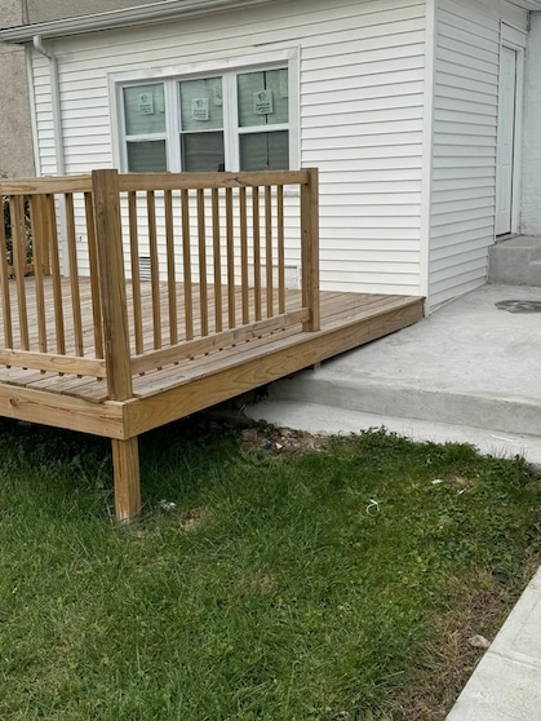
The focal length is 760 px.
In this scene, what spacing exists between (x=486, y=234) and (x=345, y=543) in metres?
4.71

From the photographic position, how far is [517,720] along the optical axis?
2180mm

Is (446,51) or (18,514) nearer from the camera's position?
(18,514)

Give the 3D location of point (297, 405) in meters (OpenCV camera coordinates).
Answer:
(0.17, 0.27, 4.77)

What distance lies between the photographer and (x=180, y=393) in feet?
12.1

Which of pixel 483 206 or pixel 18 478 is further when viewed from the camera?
pixel 483 206

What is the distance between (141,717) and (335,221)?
192 inches

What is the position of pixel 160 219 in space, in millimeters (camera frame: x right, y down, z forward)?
(-1082, -1397, 7431)

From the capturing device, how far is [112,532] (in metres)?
3.38

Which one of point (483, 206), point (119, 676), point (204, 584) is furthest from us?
point (483, 206)

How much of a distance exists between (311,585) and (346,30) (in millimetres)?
4762

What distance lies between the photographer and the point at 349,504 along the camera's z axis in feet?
11.3

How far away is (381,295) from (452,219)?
0.90 m

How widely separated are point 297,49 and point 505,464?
165 inches

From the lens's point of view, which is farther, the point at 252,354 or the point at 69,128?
the point at 69,128

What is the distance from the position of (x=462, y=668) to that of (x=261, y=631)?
64 centimetres

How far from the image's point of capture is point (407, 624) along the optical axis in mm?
2569

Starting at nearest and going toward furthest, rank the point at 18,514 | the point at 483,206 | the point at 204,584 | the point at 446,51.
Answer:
the point at 204,584 < the point at 18,514 < the point at 446,51 < the point at 483,206

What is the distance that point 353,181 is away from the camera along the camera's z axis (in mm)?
6322

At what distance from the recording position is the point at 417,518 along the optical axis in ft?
10.7

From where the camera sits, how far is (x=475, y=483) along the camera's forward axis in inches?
139

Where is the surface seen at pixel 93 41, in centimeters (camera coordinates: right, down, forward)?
(-178, -321, 745)

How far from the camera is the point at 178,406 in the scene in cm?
369
